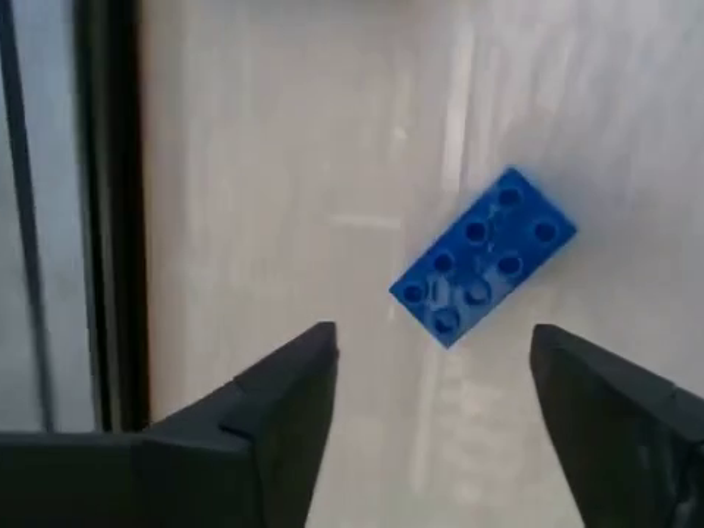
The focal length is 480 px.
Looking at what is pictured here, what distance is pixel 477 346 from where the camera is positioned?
0.193 metres

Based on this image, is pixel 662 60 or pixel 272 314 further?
pixel 272 314

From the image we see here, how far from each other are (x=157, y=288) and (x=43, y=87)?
0.370 ft

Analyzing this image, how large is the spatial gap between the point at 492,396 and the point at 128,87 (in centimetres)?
21.5

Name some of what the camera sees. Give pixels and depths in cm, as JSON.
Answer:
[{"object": "blue block", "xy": [483, 257], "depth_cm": 16.3}]

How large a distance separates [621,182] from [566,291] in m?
0.044

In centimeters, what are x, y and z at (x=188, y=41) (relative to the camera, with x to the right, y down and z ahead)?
(-7.2, -9.9, 21.6)

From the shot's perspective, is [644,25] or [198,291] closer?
[644,25]

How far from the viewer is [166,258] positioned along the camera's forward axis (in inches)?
9.58

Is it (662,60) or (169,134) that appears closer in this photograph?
(662,60)

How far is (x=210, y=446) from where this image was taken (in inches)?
2.30

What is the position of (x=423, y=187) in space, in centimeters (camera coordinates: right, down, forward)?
(2.9, -3.1, 18.9)

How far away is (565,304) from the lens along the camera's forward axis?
17.7 cm

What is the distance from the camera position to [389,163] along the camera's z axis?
19.2 cm

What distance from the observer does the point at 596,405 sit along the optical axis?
0.252 ft

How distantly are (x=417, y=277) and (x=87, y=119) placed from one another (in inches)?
6.79

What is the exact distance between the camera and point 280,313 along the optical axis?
0.739 feet

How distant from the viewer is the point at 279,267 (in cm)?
22.1
